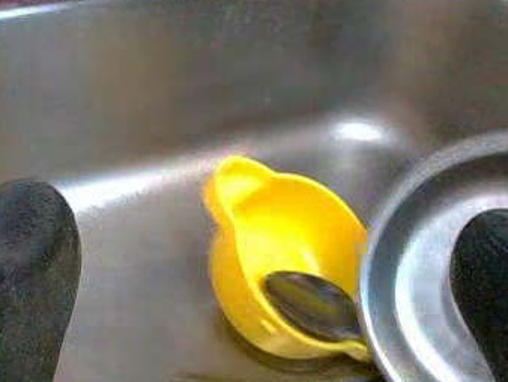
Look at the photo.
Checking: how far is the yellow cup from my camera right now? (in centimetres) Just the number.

37.7

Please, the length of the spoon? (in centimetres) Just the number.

6.3

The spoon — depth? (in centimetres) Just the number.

35.1

